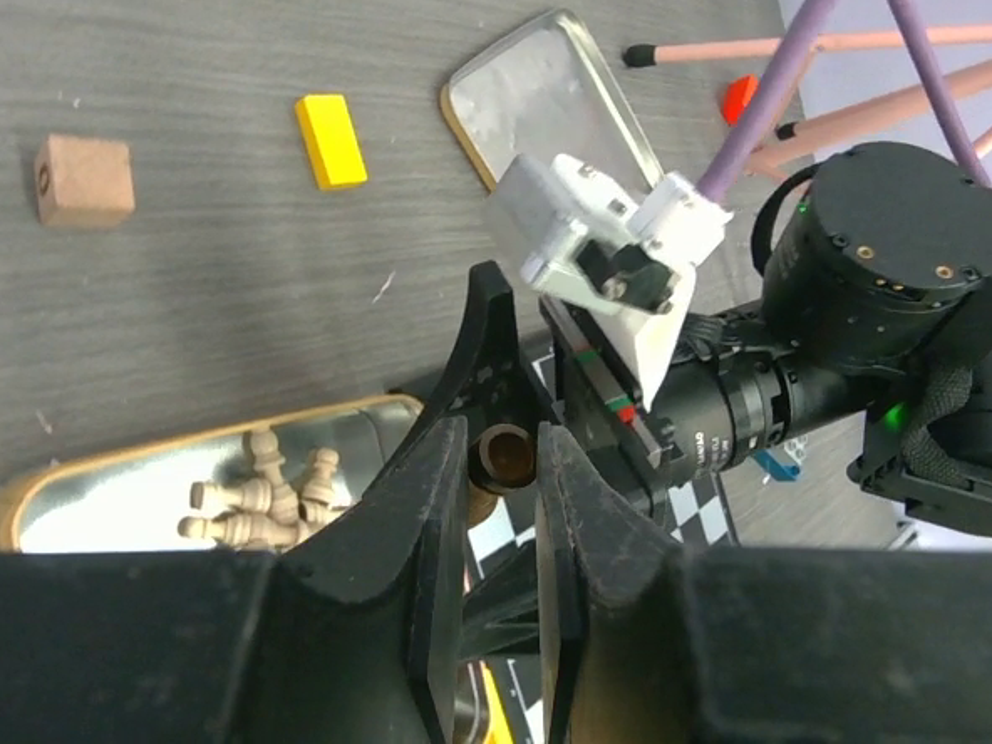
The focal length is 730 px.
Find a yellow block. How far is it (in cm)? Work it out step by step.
Position in the image: (324, 116)
Opposite edges: (317, 94), (345, 188)
Span in the image = √((345 - 317)² + (188 - 94)²) = 98 px
Real span ≈ 5.5 cm
Depth = focal length × real span / span in the image = 730 × 5.5 / 98 = 41.0 cm
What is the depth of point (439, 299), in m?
0.456
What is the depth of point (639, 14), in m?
0.670
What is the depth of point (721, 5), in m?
0.795
